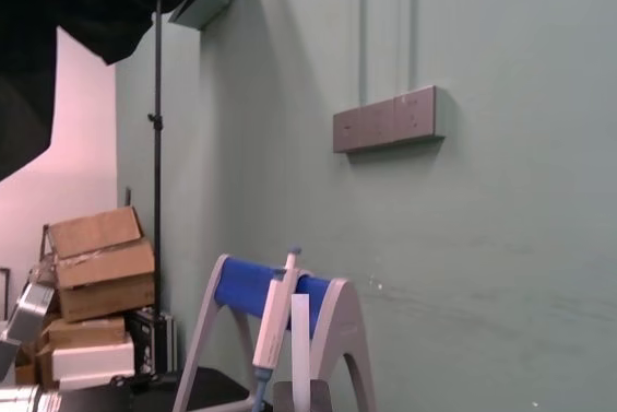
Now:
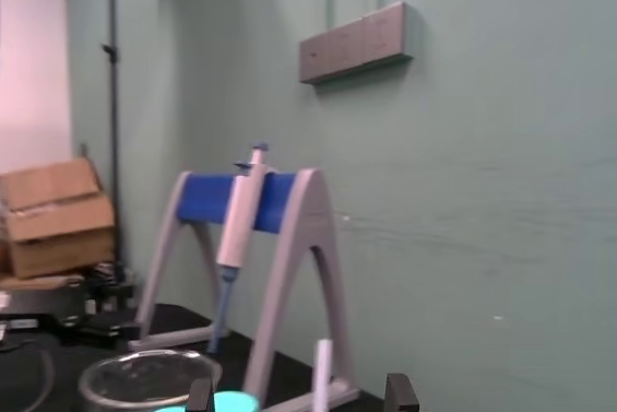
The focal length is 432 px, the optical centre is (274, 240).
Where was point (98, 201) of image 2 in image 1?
[141, 248]
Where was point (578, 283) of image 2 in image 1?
out of view
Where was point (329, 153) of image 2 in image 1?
[363, 221]
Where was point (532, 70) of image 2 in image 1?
[566, 159]
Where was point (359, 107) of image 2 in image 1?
[392, 180]
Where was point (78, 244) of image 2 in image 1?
[121, 289]
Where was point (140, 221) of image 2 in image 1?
[180, 268]
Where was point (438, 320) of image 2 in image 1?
[475, 400]
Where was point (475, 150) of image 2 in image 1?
[510, 232]
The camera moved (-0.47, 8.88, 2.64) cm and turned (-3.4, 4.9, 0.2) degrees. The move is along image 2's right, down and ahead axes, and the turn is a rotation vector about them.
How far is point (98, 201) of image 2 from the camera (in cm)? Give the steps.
In image 1: (141, 248)
Lens distortion: small
With the camera's turn undone = (141, 248) rotated by (3.4, -4.9, -0.2) degrees = (99, 223)
Shift in y = 223 - 201 = 22 px
Pixels from centre = 223 - 240 = -17 px
Depth = (focal length * move down - pixels from centre * move ahead) / shift = (432 * 8.88 - (-17) * 2.64) / 22 = (3836.16 - (-44.88)) / 22 = 3881.04 / 22 = 176.4 cm
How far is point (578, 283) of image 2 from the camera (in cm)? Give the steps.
In image 1: out of view, so can't triangulate
Depth by eye ~ 57.9 cm
